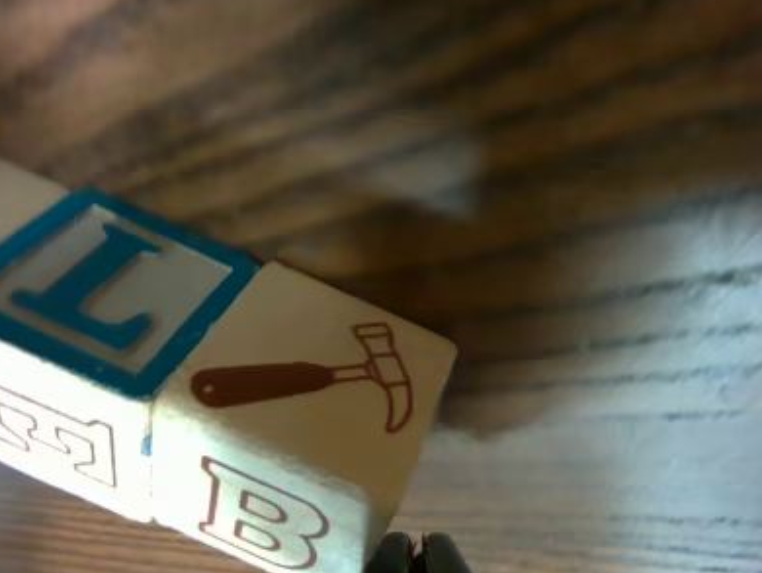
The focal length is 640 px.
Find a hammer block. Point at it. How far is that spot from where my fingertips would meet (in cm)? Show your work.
Where the fingertips would meet: at (411, 566), depth ≈ 9.5 cm
Hammer block: at (294, 413), depth ≈ 7.7 cm
Ahead = object depth - fingertip depth = 7.7 - 9.5 = -1.8 cm
Right of the fingertips ≈ -1.4 cm
Down from the fingertips ≈ -2.5 cm
Total distance = sqrt(ahead^2 + right^2 + down^2) = sqrt((-1.8)^2 + (-1.4)^2 + (-2.5)^2) = 3.4 cm
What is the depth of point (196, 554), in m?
0.165
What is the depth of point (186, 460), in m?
0.079
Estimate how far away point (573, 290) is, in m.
0.082
